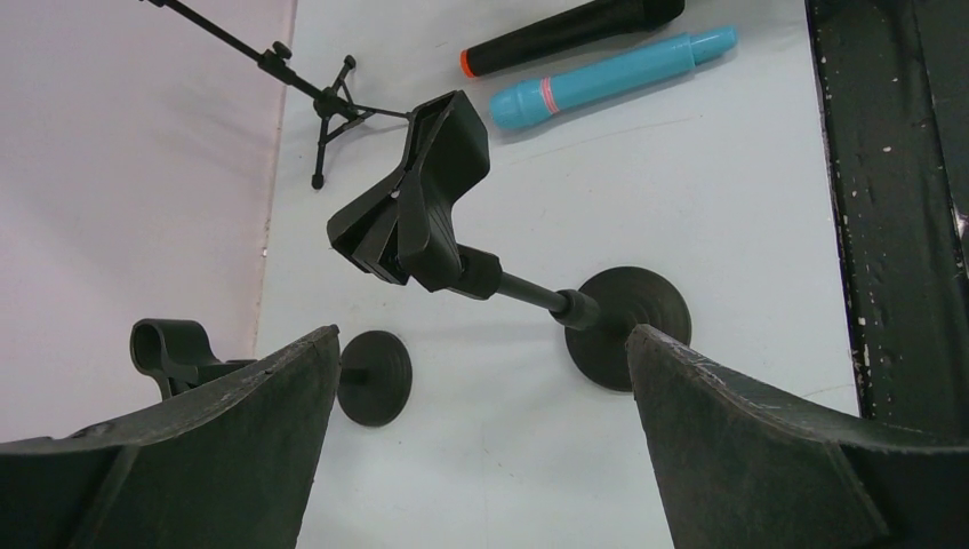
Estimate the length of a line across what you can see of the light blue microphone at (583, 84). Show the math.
Actual size ≈ 23.6 cm
Edge pixels: (491, 115), (735, 34)
Size in the image = √((735 - 491)² + (115 - 34)²) = 257 px
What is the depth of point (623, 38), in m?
0.492
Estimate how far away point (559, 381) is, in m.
0.463
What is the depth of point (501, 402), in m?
0.490
